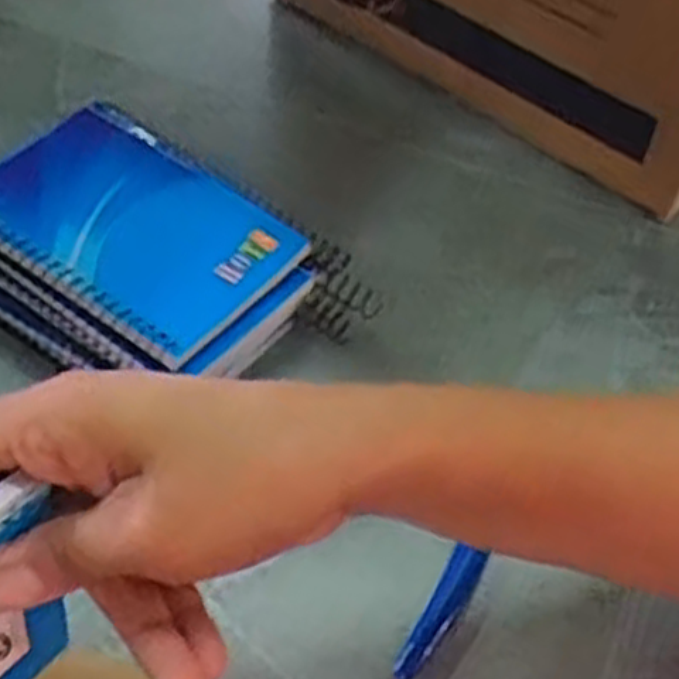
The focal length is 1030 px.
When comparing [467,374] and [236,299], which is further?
[467,374]

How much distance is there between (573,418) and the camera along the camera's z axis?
0.299m

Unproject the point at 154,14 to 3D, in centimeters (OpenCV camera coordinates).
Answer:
(-10.6, -18.6, 61.0)

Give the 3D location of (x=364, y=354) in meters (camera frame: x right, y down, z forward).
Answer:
(0.011, 0.007, 0.471)

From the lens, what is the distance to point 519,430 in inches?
11.36

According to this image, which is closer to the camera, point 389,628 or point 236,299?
point 389,628

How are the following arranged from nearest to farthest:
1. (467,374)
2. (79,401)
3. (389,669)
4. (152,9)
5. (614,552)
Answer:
(79,401) → (614,552) → (389,669) → (467,374) → (152,9)

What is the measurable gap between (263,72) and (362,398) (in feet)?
1.179

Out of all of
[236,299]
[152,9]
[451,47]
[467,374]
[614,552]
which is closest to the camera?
[614,552]

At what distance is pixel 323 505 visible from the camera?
26.6 cm

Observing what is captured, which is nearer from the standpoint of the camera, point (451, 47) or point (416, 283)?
point (416, 283)

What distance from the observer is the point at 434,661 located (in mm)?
372

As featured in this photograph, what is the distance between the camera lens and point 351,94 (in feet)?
1.913

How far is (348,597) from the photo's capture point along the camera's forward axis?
38.7 centimetres

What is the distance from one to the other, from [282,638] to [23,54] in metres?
0.383

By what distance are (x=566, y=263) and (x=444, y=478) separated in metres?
0.252

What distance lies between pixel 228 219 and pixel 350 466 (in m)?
0.199

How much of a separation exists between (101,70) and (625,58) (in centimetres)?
28.7

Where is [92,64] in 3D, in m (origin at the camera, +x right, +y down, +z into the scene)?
(-0.137, -0.153, 0.592)

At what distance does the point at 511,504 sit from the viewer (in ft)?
0.965

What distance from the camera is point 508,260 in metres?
0.506

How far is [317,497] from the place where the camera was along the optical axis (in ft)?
0.866

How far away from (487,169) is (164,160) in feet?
0.582
